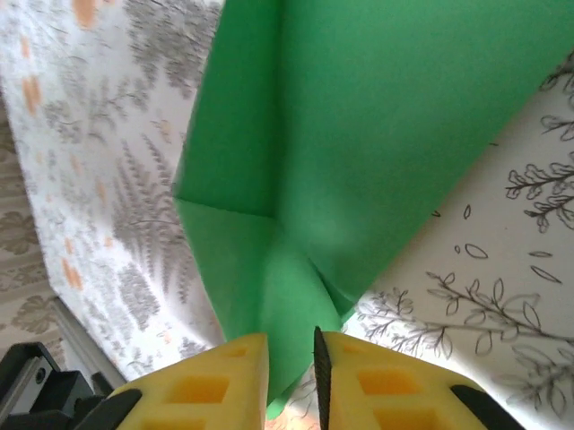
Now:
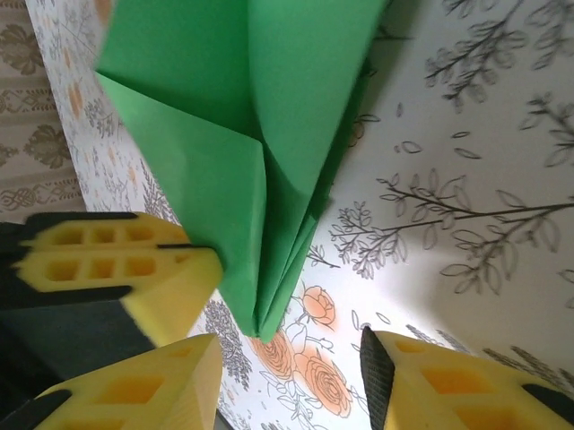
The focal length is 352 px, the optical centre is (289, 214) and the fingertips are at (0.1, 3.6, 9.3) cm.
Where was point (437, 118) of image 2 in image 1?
[513, 231]
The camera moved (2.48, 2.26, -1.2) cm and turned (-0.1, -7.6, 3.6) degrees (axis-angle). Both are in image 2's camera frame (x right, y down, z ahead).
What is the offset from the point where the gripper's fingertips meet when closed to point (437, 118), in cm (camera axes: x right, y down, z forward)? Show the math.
In image 1: (513, 231)
Lens distortion: small
Corrected for the turn = (513, 231) rotated by (0.1, 7.6, -3.6) degrees = (586, 215)
Parallax in x = 586 - 437 = 149 px
Pixels from centre = 586 - 289 = 297 px
Depth = (focal length * move right - pixels from centre * move ahead) / parallax = (352 * 2.48 - 297 * (-1.2)) / 149 = (872.96 - (-356.4)) / 149 = 1229.36 / 149 = 8.3 cm
Right of the camera = (x - centre x) * depth / focal length = (437 - 289) * 8.3 / 352 = 3.5 cm
Down from the camera = (y - centre y) * depth / focal length = (118 - 214) * 8.3 / 352 = -2.3 cm
From the fingertips = (right, down, depth) - fingertips = (3.5, -2.3, 8.3) - (0.1, 3.6, 9.3) = (3.4, -5.9, -1.0) cm
Between the fingers? no
